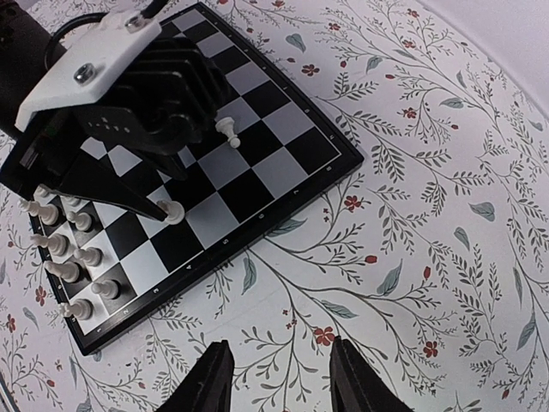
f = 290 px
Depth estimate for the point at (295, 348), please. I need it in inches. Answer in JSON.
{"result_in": 7.8}
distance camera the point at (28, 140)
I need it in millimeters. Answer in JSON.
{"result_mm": 93}
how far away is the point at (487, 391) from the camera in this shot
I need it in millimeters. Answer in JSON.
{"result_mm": 175}
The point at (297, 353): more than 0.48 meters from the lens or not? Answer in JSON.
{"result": false}
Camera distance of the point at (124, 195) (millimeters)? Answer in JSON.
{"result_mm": 146}
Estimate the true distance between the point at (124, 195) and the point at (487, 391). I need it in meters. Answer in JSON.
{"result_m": 0.322}
